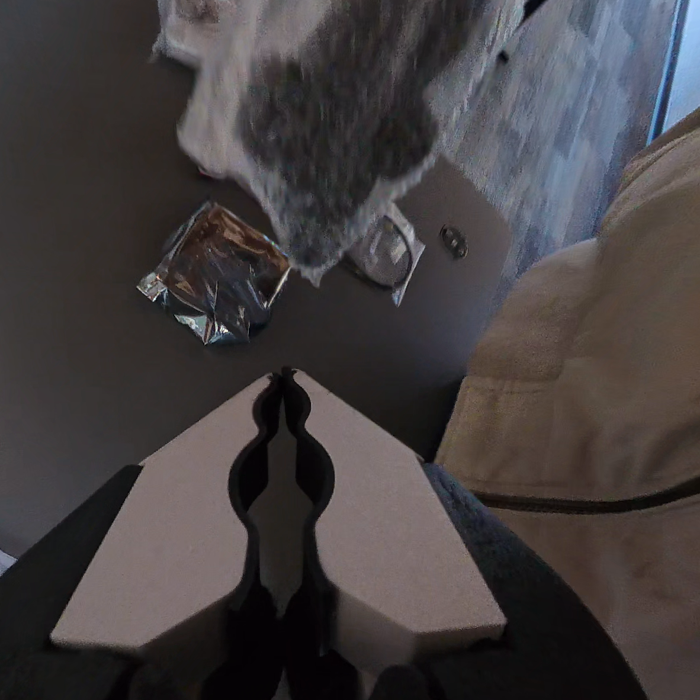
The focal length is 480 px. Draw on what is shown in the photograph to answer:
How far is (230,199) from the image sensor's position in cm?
33.8

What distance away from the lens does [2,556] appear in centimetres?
20.0

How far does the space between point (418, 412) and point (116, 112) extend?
0.964 feet

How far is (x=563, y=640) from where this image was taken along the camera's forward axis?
0.063 meters

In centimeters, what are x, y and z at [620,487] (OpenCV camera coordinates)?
(11.1, 6.0, 20.8)

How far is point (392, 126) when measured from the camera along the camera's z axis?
16.2 cm

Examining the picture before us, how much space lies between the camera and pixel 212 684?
0.772 feet

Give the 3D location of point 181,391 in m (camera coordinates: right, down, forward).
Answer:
(-0.104, 0.027, 0.279)

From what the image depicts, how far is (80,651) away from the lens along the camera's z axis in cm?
5.3

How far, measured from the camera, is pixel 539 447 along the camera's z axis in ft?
0.829

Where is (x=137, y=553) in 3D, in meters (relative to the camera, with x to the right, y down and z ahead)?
(-0.034, 0.033, 0.068)

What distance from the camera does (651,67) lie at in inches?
122.15

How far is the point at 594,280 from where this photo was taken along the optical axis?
0.278 meters
